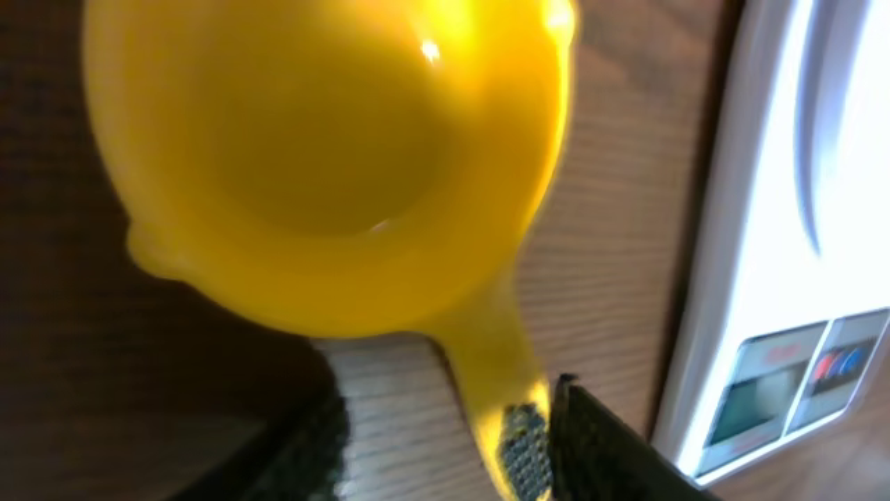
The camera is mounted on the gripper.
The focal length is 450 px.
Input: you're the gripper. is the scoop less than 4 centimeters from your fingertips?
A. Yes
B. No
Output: B
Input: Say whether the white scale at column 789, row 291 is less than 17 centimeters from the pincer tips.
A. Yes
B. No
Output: A
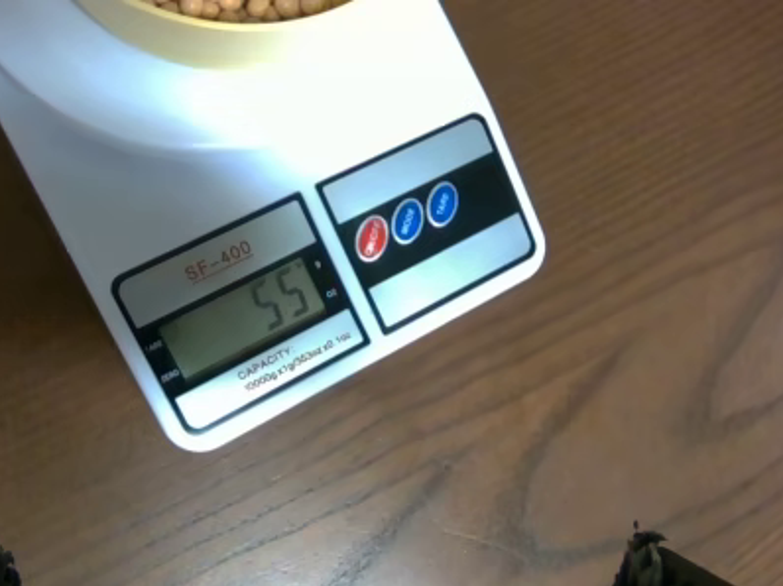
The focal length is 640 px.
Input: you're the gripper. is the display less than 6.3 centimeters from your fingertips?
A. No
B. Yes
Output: A
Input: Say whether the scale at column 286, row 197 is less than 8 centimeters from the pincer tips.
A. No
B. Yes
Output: A
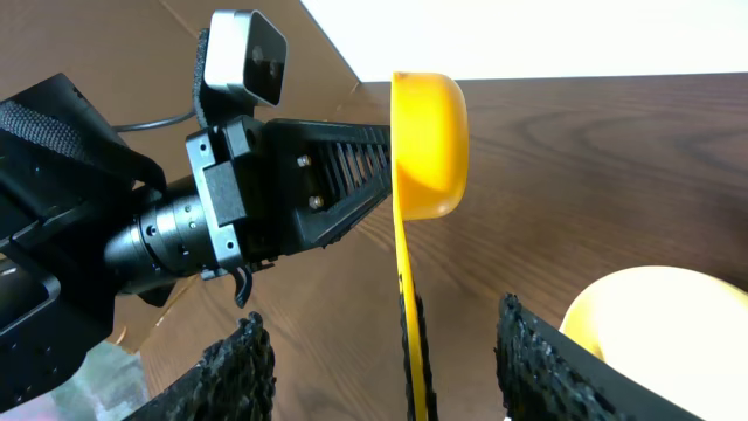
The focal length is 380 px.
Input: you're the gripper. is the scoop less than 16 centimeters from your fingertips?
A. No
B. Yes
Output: B
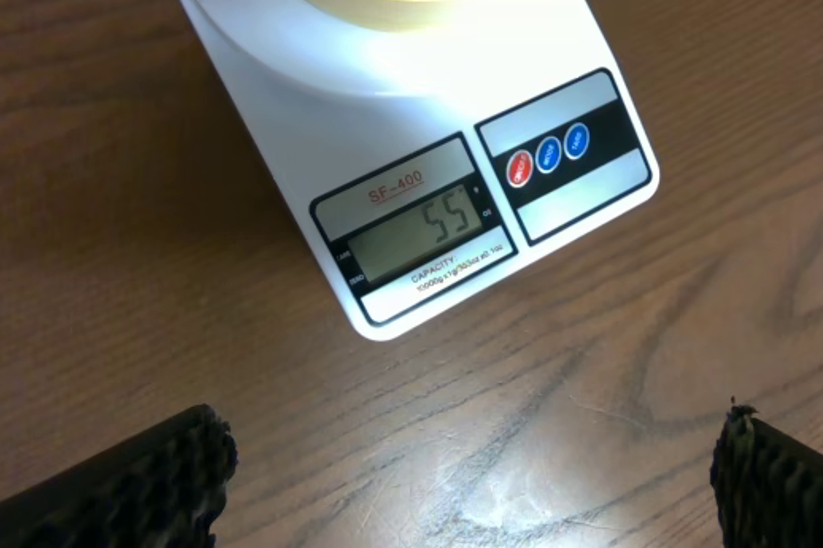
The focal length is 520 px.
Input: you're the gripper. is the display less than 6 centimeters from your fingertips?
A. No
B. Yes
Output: A
